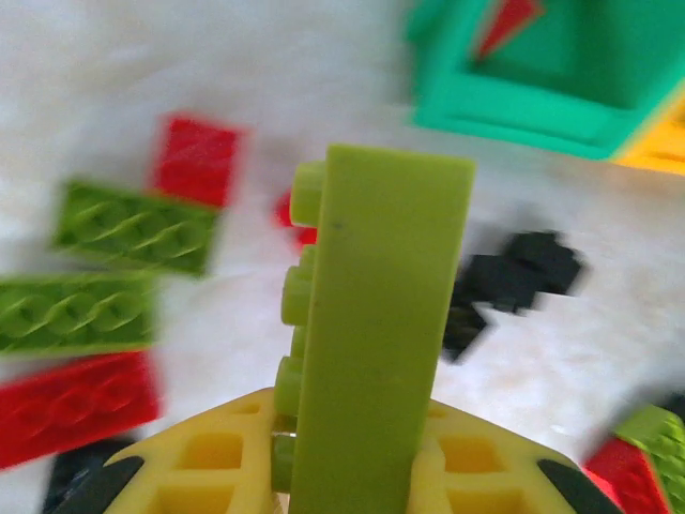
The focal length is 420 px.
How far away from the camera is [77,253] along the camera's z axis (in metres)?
0.168

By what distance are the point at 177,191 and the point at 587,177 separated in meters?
0.244

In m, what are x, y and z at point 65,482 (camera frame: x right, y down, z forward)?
(-0.110, 0.091, 0.170)

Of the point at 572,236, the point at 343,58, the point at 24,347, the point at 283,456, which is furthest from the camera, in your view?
the point at 572,236

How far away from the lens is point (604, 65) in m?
0.229

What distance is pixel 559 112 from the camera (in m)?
0.205

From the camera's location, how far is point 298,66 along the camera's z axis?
21.2cm

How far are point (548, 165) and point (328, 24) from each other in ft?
0.504

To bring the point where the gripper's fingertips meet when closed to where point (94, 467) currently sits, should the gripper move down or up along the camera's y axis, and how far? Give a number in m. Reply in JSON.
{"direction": "down", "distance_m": 0.052}

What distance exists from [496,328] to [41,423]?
23.0 centimetres

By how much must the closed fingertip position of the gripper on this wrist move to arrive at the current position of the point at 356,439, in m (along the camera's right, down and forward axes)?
(0.002, -0.009, -0.034)

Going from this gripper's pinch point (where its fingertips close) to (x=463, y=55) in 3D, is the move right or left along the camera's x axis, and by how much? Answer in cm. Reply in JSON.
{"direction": "right", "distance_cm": 5.3}

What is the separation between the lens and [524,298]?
216mm

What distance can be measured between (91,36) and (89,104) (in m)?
0.030

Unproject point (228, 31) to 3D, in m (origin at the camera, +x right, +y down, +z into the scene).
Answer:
(-0.052, -0.111, 0.202)

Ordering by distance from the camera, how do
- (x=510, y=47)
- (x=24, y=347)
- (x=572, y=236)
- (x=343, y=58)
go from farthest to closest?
1. (x=572, y=236)
2. (x=510, y=47)
3. (x=343, y=58)
4. (x=24, y=347)

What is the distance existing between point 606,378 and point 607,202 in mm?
115

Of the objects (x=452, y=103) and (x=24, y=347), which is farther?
(x=452, y=103)

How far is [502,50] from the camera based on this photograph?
0.240 metres

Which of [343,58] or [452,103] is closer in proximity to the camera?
[452,103]

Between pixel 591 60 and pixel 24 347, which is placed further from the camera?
pixel 591 60

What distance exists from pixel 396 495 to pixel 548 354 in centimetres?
23.3

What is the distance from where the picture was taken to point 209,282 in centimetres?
20.4

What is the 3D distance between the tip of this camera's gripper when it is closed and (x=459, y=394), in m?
0.171

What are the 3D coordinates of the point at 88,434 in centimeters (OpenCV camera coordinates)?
(-10.2, 7.2, 17.2)

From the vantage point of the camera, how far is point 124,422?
17.6cm

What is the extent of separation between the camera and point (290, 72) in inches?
8.30
